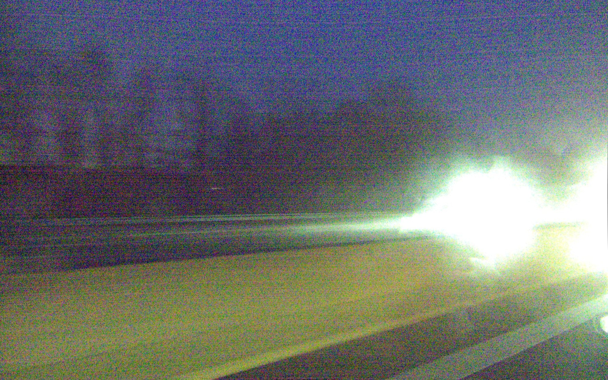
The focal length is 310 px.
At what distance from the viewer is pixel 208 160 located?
41245 mm

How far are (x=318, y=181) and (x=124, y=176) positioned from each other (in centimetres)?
2390

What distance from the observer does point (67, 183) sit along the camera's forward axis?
93.3 ft

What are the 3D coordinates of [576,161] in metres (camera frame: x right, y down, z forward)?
(37.73, -4.16, 43.58)

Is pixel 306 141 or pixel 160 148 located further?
pixel 306 141

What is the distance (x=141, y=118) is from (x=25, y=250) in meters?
28.0

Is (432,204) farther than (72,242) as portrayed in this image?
Yes

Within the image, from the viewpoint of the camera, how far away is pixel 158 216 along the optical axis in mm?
26514

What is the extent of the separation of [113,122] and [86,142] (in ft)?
14.7

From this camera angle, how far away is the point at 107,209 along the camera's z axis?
2747 cm

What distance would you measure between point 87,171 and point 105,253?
2470 centimetres

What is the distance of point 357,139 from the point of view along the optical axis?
42971 millimetres

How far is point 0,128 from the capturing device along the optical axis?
103 feet

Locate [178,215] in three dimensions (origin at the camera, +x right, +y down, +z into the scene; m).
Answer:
(-11.22, 1.93, 27.30)

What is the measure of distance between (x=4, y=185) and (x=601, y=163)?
66.5m

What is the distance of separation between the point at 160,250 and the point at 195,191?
23228mm

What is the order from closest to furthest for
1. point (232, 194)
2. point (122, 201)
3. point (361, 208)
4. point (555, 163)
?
point (122, 201)
point (232, 194)
point (361, 208)
point (555, 163)

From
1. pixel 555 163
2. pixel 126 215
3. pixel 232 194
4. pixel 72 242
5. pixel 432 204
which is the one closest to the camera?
pixel 72 242

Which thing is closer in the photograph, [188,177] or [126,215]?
[126,215]

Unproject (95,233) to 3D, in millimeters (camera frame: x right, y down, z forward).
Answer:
(-16307, 3036, 24120)

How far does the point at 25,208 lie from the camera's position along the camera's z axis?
81.6ft

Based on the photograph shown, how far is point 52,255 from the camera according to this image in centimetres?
1092

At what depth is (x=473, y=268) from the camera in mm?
4747
